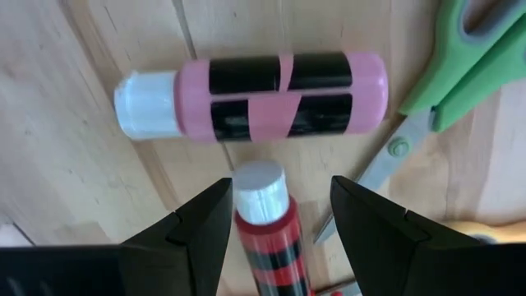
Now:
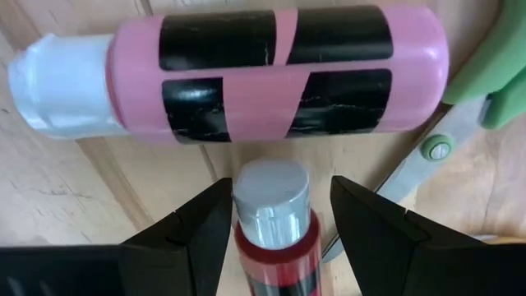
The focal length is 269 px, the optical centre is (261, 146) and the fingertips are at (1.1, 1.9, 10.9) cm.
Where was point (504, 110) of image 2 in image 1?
[442, 119]
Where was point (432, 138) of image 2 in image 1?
[394, 139]
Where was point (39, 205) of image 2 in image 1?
[98, 195]
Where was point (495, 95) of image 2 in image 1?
[436, 108]
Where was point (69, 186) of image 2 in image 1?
[122, 179]
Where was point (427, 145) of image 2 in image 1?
[391, 145]
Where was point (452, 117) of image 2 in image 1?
[407, 124]
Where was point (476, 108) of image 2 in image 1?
[424, 118]
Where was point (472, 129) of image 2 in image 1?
[424, 133]
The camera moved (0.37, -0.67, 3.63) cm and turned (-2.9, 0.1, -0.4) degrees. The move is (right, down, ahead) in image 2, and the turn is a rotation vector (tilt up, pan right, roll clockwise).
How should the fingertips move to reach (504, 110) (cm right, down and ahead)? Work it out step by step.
In image 1: (442, 119)
Lens distortion: small
With the camera's turn undone = (442, 119) rotated by (2.9, -0.1, 0.4) degrees = (443, 106)
Shift in x = 443 - 504 = -61 px
Pixels from centre = 443 - 261 = 182 px
Depth = (focal length × move right - pixels from centre × move ahead) / shift = (269 × 0.37 - 182 × 3.63) / (-61) = (99.53 - 660.66) / (-61) = -561.13 / (-61) = 9.2 cm
Right of the camera = (x - centre x) × depth / focal length = (504 - 261) × 9.2 / 269 = 8.3 cm
Down from the camera = (y - centre y) × depth / focal length = (110 - 146) × 9.2 / 269 = -1.2 cm
Offset = (right, down, depth) - fingertips = (8.3, -1.2, 9.2) - (1.1, 1.9, 10.9) = (7.2, -3.1, -1.7) cm
If I closed now, would that point be between the fingertips? no
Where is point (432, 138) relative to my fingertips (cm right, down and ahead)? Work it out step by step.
In image 1: (394, 139)
Lens distortion: small
With the camera's turn undone = (394, 139) rotated by (2.9, -0.1, 0.4) degrees = (394, 126)
Shift in x = 394 - 432 = -38 px
Pixels from centre = 394 - 261 = 133 px
Depth = (focal length × move right - pixels from centre × move ahead) / shift = (269 × 0.37 - 133 × 3.63) / (-38) = (99.53 - 482.79) / (-38) = -383.26 / (-38) = 10.1 cm
Right of the camera = (x - centre x) × depth / focal length = (432 - 261) × 10.1 / 269 = 6.4 cm
Down from the camera = (y - centre y) × depth / focal length = (138 - 146) × 10.1 / 269 = -0.3 cm
Offset = (right, down, depth) - fingertips = (6.4, -0.3, 10.1) - (1.1, 1.9, 10.9) = (5.3, -2.2, -0.8) cm
If I closed now, would that point be between the fingertips? no
